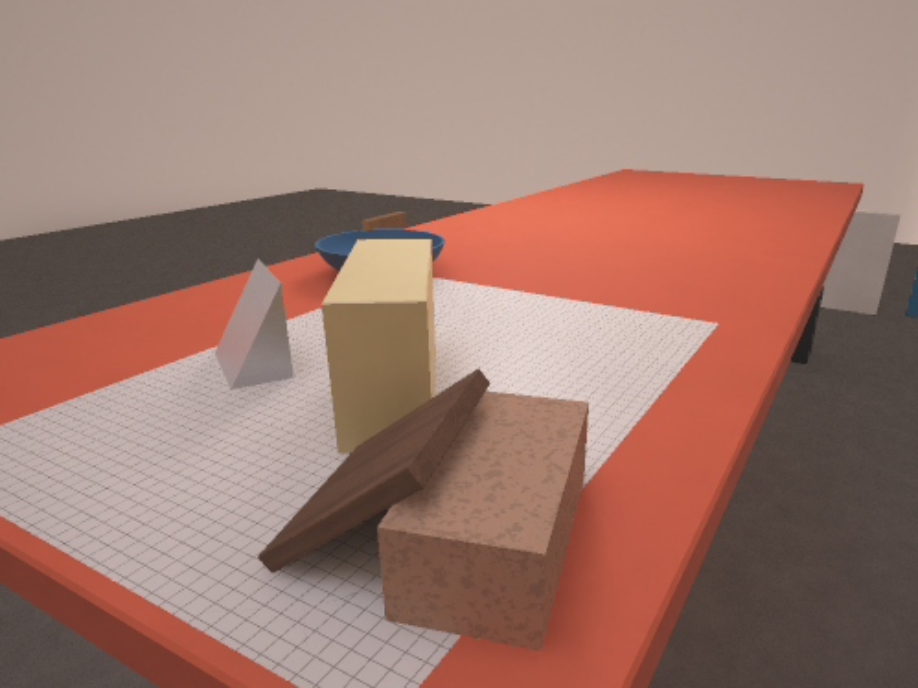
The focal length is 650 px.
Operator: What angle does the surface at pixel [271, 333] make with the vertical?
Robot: about 1 degree
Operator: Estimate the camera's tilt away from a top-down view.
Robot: about 69 degrees
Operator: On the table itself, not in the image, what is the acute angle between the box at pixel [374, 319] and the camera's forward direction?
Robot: about 1 degree
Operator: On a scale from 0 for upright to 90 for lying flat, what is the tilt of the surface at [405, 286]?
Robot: about 90 degrees
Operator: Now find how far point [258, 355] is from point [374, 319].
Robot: about 13.9 cm
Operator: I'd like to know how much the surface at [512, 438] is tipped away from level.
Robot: about 0 degrees
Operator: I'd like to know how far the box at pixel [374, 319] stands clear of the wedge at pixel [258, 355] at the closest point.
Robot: about 4.4 cm
